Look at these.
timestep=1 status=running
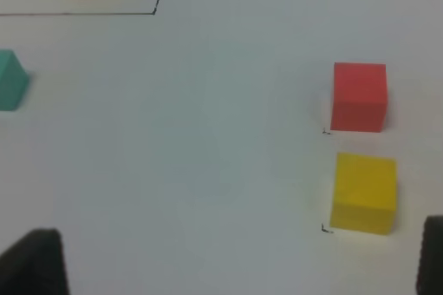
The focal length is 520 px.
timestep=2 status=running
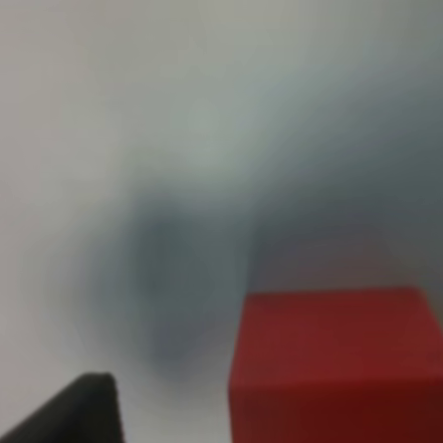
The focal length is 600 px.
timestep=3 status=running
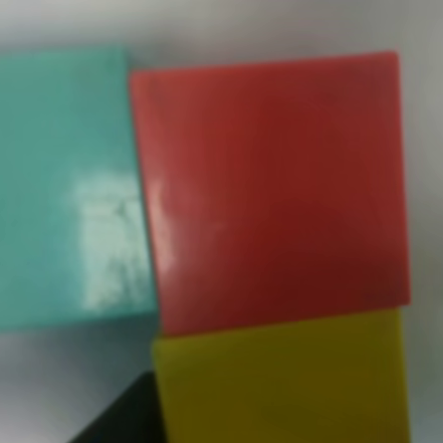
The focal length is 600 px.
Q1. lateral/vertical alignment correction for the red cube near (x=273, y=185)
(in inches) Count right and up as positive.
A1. [-0.3, 1.8]

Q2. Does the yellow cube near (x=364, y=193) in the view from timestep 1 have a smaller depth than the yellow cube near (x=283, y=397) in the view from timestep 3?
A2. no

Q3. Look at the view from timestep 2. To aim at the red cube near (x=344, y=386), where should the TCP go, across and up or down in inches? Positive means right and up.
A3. [0.1, 0.5]

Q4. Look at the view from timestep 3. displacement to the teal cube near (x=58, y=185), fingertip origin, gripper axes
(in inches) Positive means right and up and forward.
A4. [-1.7, 1.8, -0.2]

